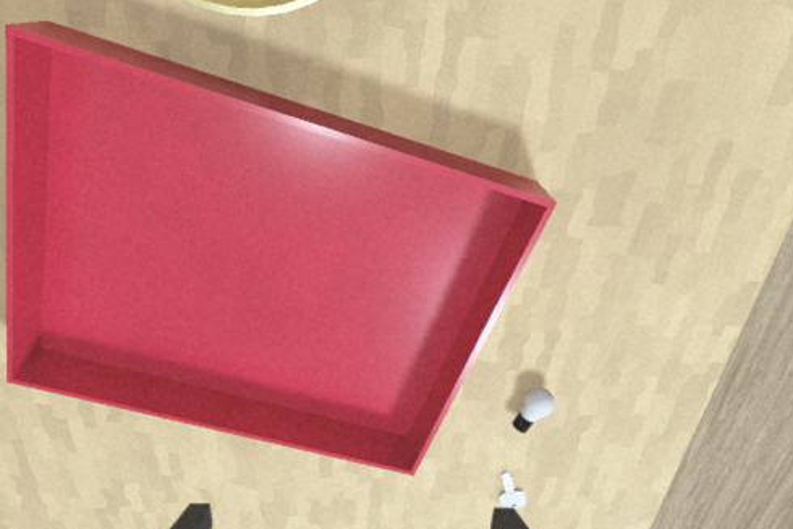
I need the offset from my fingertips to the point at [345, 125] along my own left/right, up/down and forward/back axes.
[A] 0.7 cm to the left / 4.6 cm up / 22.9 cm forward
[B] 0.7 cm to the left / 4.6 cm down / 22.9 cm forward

A

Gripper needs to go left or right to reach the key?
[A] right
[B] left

A

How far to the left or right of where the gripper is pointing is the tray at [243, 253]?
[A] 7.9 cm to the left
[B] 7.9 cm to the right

A

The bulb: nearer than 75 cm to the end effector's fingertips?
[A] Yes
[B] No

A

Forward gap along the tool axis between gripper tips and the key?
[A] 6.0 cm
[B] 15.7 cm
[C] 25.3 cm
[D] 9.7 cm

C

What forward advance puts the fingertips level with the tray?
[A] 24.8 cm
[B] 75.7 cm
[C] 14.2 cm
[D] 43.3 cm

A

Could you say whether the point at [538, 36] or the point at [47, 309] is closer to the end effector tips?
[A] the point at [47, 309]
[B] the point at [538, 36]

B

